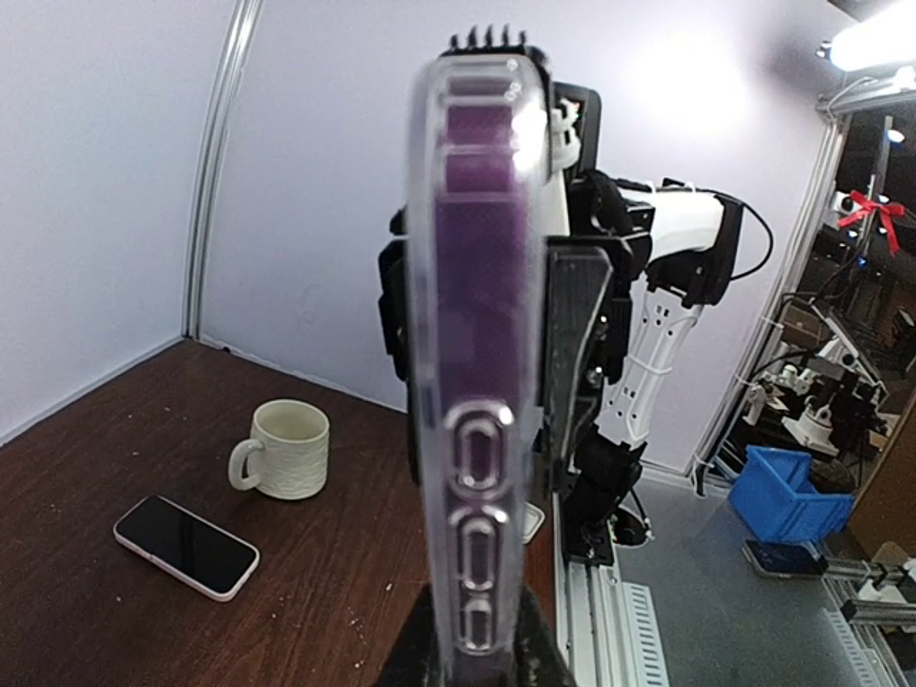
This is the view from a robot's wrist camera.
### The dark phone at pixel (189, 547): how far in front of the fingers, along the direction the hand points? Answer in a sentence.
The dark phone at pixel (189, 547) lies ahead of the gripper tips, along the gripper axis, by 221 mm.

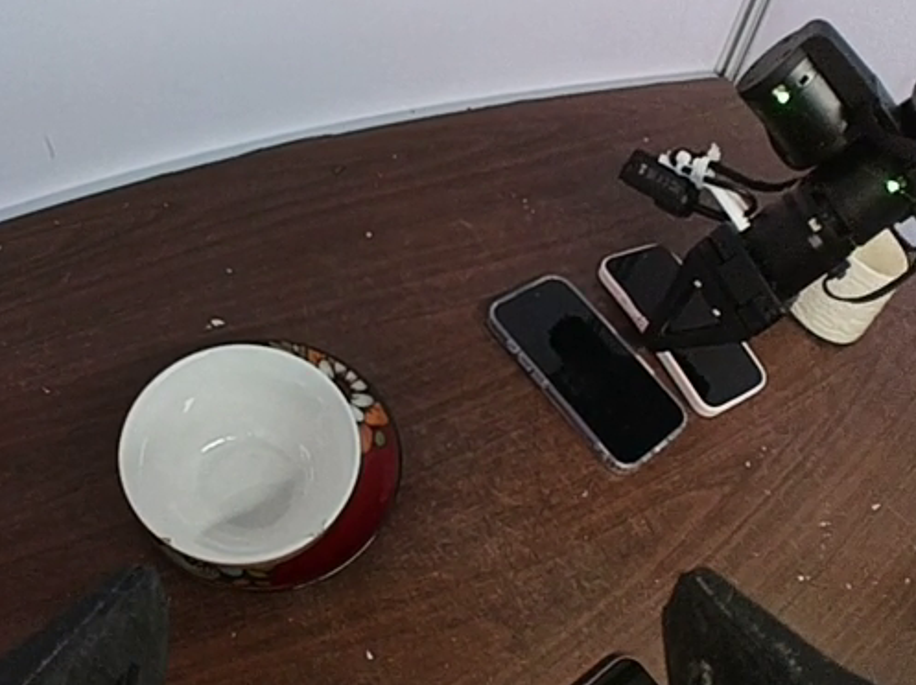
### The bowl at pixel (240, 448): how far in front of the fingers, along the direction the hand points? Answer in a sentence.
The bowl at pixel (240, 448) lies ahead of the gripper tips, along the gripper axis, by 195 mm.

